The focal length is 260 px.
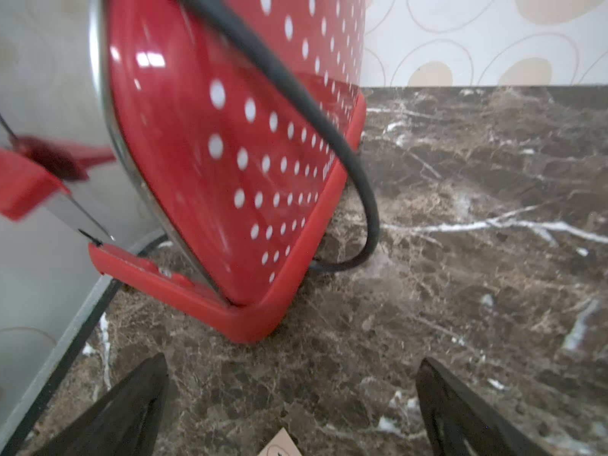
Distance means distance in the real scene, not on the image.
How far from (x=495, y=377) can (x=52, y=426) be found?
0.288 metres

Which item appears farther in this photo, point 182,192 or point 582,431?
point 582,431

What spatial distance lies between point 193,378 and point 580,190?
33.8 cm

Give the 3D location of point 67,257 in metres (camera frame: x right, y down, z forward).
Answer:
(-0.232, 0.027, 0.236)

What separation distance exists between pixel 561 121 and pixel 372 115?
0.614 feet

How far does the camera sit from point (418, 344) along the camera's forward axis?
0.570ft

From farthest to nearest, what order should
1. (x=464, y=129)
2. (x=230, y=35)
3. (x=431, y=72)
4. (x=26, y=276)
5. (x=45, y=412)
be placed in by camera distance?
(x=431, y=72)
(x=464, y=129)
(x=26, y=276)
(x=45, y=412)
(x=230, y=35)

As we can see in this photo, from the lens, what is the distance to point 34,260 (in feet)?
0.689

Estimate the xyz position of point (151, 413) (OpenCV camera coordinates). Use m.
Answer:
(-0.052, 0.059, 0.083)

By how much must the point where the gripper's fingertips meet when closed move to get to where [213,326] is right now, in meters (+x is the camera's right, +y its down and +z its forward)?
(-0.054, 0.010, 0.070)

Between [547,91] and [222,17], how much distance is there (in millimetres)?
400

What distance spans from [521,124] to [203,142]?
0.339 meters

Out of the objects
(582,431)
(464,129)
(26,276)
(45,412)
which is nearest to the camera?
(582,431)

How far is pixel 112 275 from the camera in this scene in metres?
0.190

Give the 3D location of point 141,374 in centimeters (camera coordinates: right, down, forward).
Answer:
(-5.3, 4.4, 7.9)

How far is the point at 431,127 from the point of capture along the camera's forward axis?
29.5 centimetres

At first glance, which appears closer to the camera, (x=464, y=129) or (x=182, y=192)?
(x=182, y=192)

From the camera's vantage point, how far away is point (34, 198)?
8.9cm

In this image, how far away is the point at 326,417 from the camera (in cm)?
15.5

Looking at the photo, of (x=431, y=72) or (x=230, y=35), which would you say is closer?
(x=230, y=35)

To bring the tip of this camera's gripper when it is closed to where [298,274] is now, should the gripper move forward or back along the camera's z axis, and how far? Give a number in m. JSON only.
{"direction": "forward", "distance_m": 0.088}

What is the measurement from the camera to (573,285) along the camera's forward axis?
7.34 inches

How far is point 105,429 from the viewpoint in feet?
0.206

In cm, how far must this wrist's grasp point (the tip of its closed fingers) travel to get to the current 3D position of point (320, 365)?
8.6

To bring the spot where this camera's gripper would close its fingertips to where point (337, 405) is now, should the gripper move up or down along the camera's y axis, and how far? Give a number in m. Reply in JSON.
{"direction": "down", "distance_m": 0.051}

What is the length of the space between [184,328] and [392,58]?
15.80 inches

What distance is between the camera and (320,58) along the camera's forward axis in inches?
5.31
